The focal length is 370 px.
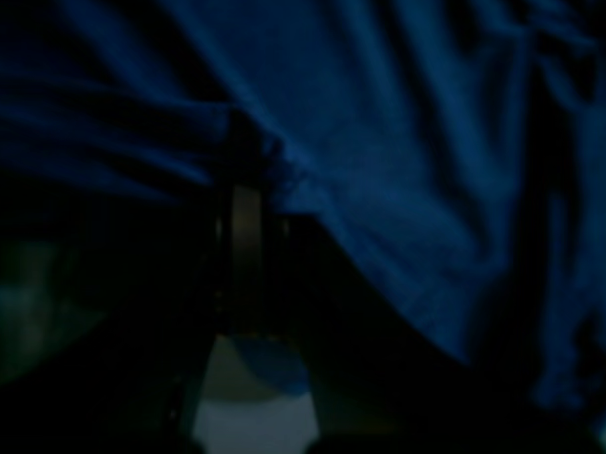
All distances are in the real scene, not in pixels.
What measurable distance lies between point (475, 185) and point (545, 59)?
0.073 metres

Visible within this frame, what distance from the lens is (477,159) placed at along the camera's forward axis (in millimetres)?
184

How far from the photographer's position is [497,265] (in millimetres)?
188

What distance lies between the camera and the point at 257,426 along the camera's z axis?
17.8cm

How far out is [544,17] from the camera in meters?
0.198

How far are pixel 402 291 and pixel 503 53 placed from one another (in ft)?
0.408

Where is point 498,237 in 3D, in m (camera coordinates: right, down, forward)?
(0.092, 0.005, 0.187)

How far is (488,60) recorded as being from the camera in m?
0.188

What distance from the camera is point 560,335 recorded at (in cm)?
18.9

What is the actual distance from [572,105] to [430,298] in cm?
11.7

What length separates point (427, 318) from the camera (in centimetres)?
18.1

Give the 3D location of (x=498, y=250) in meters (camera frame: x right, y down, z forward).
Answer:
(0.092, 0.011, 0.187)

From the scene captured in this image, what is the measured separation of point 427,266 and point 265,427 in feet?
0.364

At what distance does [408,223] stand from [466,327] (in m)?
0.058

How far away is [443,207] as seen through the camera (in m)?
0.182

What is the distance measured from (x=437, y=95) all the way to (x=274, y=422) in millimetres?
177

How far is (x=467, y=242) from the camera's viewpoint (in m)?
0.184

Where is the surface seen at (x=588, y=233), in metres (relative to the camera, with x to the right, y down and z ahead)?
(0.144, 0.003, 0.204)
